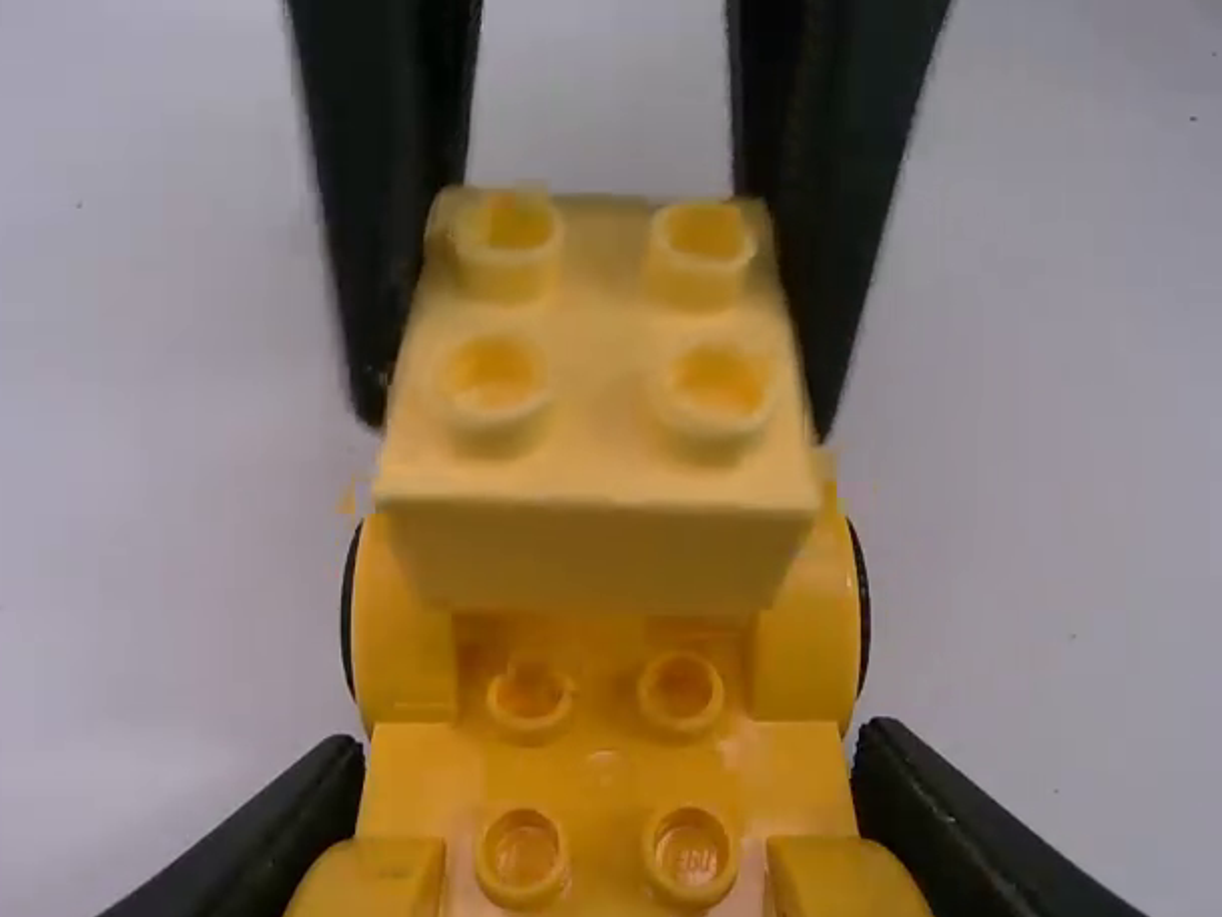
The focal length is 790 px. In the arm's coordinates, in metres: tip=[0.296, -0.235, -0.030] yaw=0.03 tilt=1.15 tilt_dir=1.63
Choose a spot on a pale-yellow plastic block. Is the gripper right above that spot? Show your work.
Pale-yellow plastic block: at (600, 436)
Spot straight below the gripper: (601, 773)
Offset right in the image ~ 0.004 m
Offset up in the image ~ 0.007 m
Image right, in the arm's axes = (cos(yaw), sin(yaw)) = (cos(0.03), sin(0.03)) = (1.000, 0.030)
Image up, in the arm's axes = (-sin(yaw), cos(yaw)) = (-0.030, 1.000)
Move = offset right * image right + offset up * image up = 0.004 * (1.000, 0.030) + 0.007 * (-0.030, 1.000) = (0.004, 0.007) m
New position = tip + move = (0.296, -0.235) + (0.004, 0.007) = (0.300, -0.228) m
Length of the move = sqrt(0.004**2 + 0.007**2) = 0.008 m
Lined up (within 0.02 m)? 0.008 < 0.02, so yes
